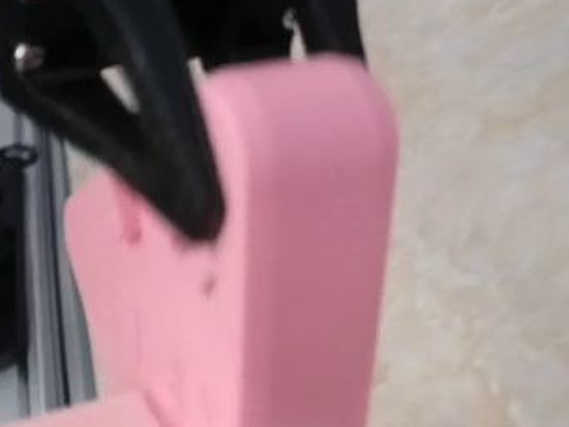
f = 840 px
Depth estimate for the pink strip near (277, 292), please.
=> About 14.3cm from the camera.
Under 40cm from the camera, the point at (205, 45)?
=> yes
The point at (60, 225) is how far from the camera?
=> About 57.1cm.
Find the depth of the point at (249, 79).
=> Its depth is about 13.8cm.
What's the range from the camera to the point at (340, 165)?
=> The camera is 13.9cm from the point at (340, 165).
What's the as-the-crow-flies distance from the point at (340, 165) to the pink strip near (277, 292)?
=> I'd say 2.4cm.
